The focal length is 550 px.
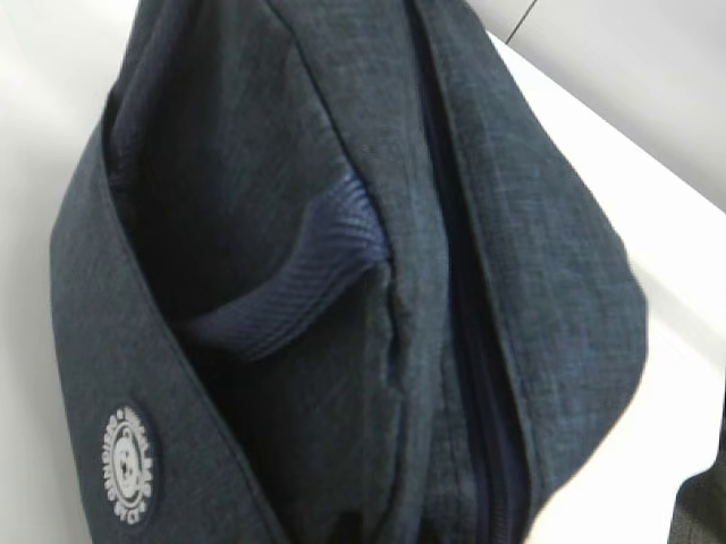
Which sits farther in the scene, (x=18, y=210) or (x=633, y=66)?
(x=633, y=66)

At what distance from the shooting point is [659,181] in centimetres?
45.3

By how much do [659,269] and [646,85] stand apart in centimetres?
19.2

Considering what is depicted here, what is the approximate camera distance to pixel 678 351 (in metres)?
0.382

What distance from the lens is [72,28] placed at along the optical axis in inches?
10.95

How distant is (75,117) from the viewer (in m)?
0.261

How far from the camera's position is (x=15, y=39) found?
0.262 m

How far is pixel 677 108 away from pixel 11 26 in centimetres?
51.4

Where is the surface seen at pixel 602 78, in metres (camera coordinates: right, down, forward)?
(0.206, -0.155, 0.489)

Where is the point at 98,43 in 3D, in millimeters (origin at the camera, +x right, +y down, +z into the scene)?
(-134, -107, 281)

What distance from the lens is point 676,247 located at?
42.7 cm

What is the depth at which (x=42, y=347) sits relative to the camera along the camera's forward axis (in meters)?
0.215

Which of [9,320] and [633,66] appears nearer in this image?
[9,320]

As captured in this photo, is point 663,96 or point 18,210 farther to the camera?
point 663,96

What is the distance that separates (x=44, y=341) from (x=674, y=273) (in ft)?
1.320

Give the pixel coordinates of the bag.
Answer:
(228, 375)

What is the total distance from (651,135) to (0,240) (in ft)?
1.610

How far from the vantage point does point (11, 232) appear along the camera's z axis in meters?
0.230
